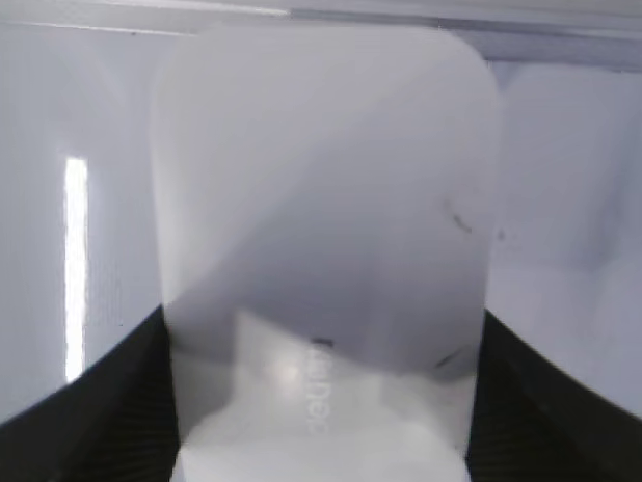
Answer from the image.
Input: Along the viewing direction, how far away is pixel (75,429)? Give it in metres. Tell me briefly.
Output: The distance from the camera to pixel (75,429) is 0.071 metres.
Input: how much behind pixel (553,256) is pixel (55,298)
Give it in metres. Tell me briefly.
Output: The distance from the camera to pixel (55,298) exceeds that to pixel (553,256) by 0.030 metres.
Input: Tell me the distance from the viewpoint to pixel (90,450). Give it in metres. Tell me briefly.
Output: Relative to the camera, pixel (90,450) sits at a depth of 0.069 metres.
